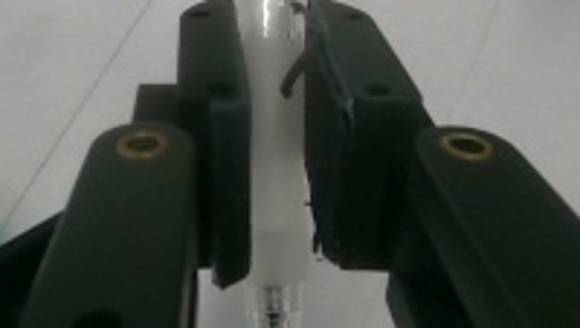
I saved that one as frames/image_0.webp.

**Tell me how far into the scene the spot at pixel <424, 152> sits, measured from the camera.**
I'd say 79 millimetres.

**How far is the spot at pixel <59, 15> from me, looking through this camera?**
The spot at pixel <59, 15> sits about 168 millimetres away.

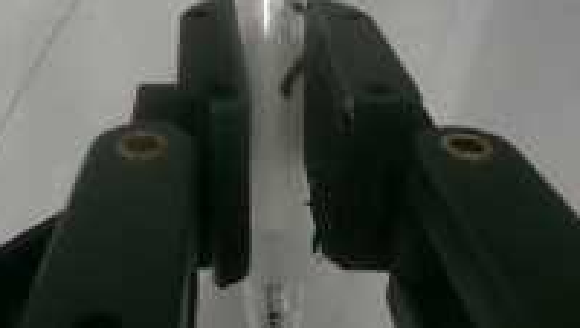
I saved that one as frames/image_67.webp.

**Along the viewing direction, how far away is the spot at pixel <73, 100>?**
Depth: 149 millimetres.

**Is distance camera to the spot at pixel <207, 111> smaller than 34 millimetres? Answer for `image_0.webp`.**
no

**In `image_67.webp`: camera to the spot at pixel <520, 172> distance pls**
Maybe 77 millimetres.

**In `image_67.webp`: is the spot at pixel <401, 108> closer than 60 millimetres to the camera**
no

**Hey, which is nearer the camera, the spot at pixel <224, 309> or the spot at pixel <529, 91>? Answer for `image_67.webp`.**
The spot at pixel <224, 309> is closest.

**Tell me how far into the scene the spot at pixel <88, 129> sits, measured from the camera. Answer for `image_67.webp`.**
The spot at pixel <88, 129> sits about 149 millimetres away.

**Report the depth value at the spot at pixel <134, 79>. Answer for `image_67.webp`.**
Estimated at 154 millimetres.

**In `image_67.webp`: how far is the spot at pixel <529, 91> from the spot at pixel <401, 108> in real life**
Roughly 109 millimetres in a straight line.

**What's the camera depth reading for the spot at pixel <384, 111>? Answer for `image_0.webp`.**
81 millimetres from the camera.

